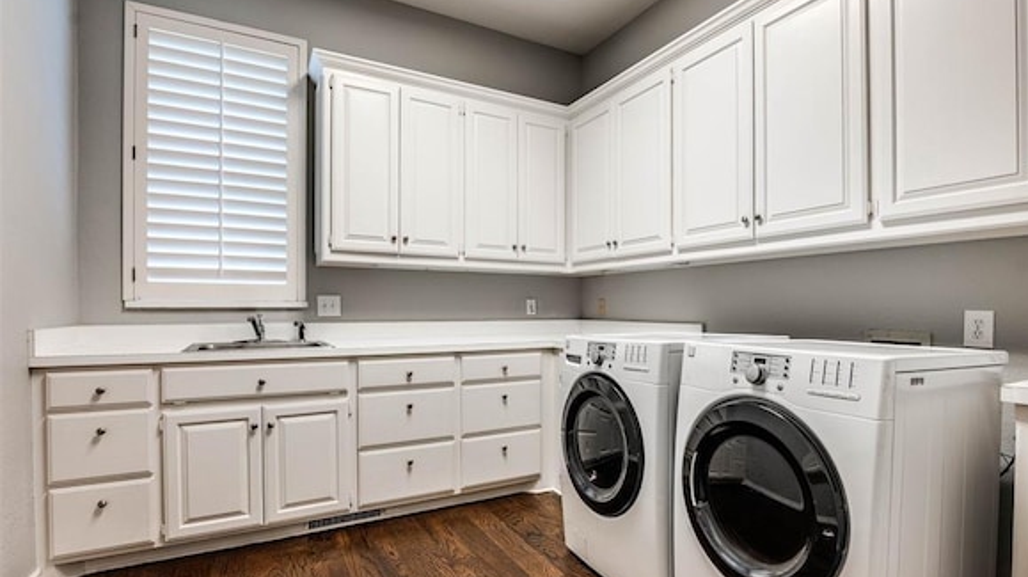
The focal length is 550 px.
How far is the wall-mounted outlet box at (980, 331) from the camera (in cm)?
173.7
